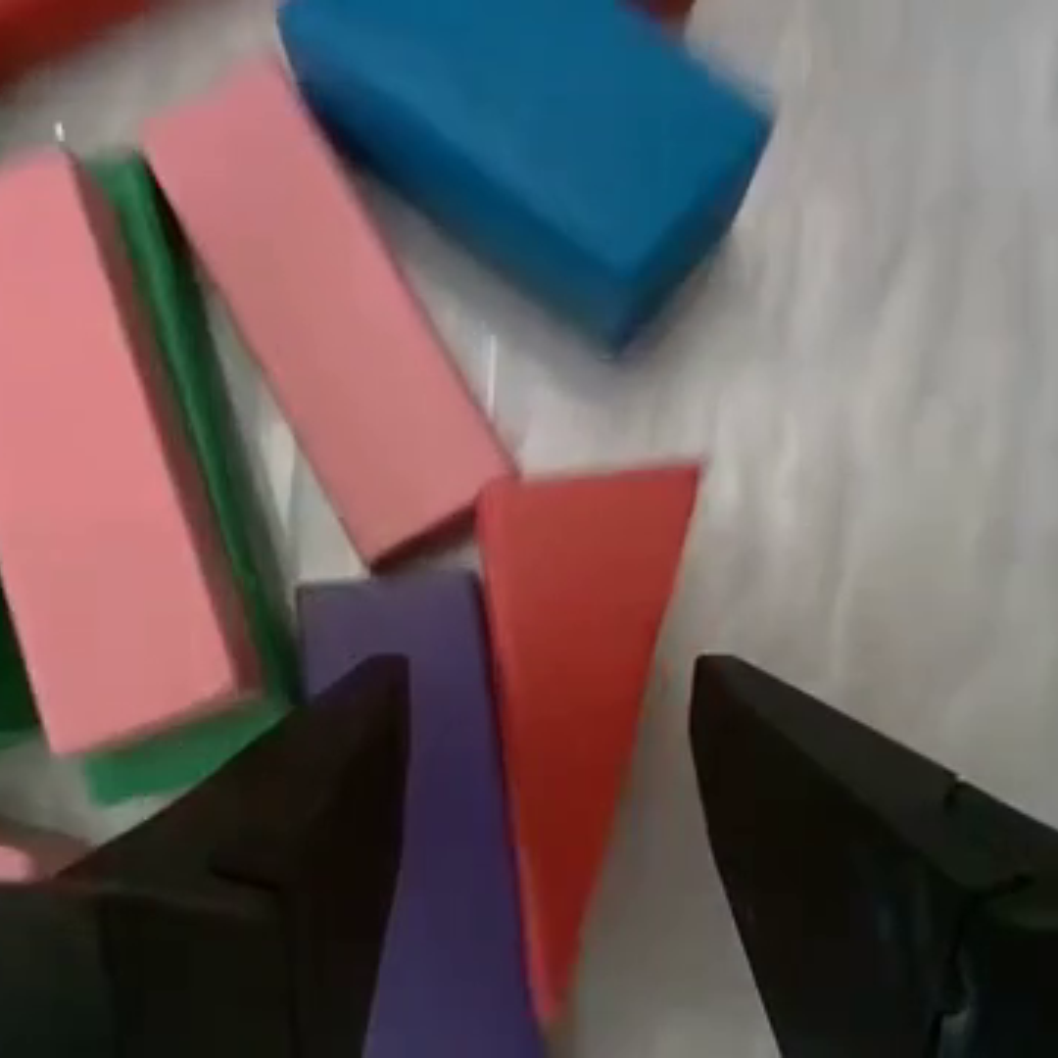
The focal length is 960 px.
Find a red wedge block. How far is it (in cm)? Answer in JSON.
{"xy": [580, 533], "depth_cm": 10.9}
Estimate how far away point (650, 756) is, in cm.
13.3
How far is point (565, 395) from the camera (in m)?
0.143
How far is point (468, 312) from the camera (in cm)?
14.6
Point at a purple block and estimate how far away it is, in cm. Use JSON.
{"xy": [456, 988], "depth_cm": 11.8}
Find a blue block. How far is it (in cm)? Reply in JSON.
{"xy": [533, 113], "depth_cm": 11.9}
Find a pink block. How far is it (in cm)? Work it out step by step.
Position in the image: (377, 401)
Opposite edges: (253, 351), (399, 268)
Apparent size = √((399 − 253)² + (351 − 268)²) = 168 px
Actual size ≈ 2.3 cm
Depth = focal length × actual size ÷ apparent size = 960 × 2.3 ÷ 168 = 13.1 cm
